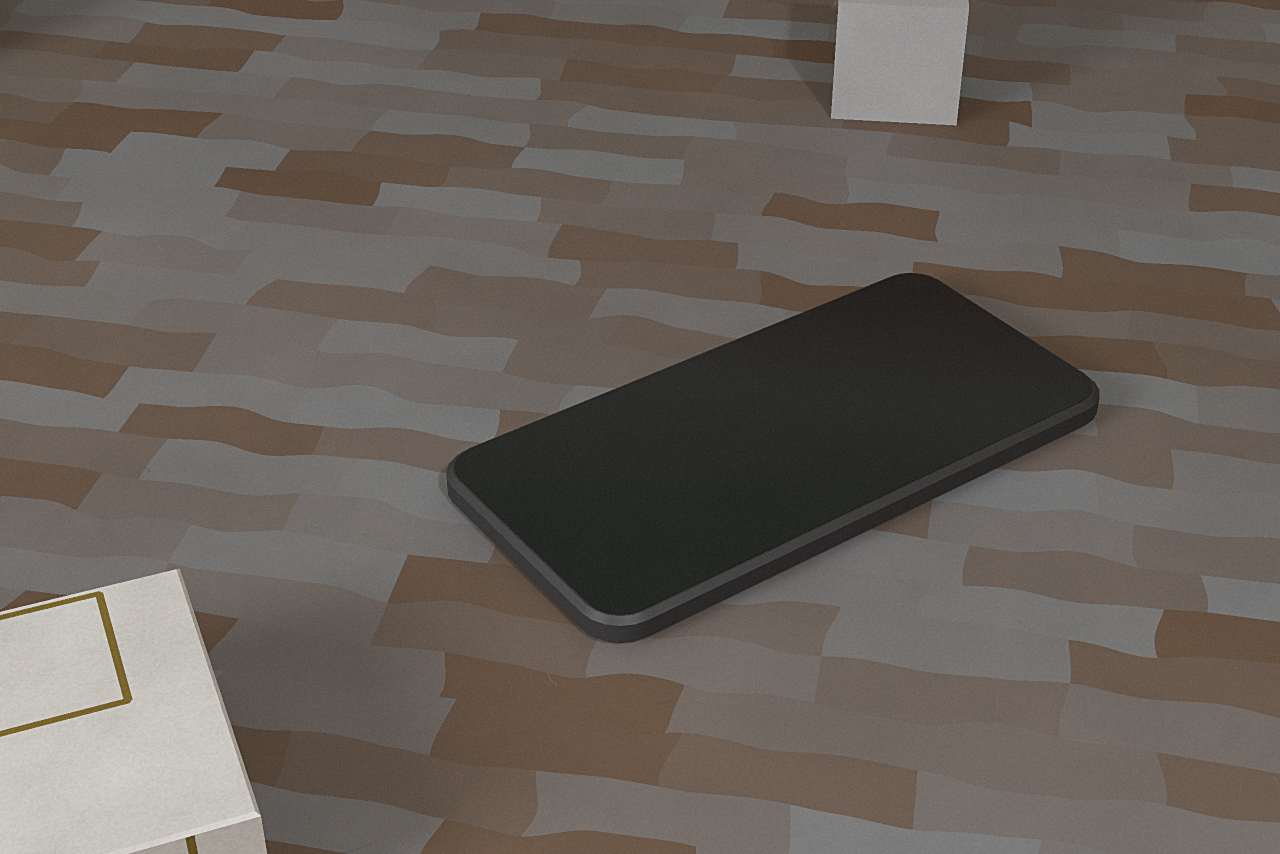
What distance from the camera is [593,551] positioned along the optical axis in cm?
45.4

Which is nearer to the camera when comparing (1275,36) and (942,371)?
(942,371)

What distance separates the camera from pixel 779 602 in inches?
17.79

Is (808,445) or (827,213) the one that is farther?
(827,213)

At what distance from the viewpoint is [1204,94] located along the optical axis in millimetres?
656

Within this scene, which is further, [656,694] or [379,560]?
[379,560]

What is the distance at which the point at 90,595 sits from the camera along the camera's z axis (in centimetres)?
41.0

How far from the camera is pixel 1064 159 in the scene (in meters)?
0.620

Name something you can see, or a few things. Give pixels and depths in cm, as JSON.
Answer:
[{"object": "block", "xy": [899, 60], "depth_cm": 62.7}]

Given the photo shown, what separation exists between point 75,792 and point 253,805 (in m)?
0.034

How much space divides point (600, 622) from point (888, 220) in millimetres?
203

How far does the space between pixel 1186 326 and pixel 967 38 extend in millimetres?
186

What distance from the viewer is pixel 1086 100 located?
25.70 inches

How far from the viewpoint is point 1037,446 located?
1.628ft

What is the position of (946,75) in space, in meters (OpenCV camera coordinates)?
(0.097, -0.112, 0.629)

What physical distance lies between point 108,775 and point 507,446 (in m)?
0.147

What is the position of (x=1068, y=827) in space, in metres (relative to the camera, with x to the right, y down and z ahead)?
(0.086, 0.080, 0.397)

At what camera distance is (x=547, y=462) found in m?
0.481
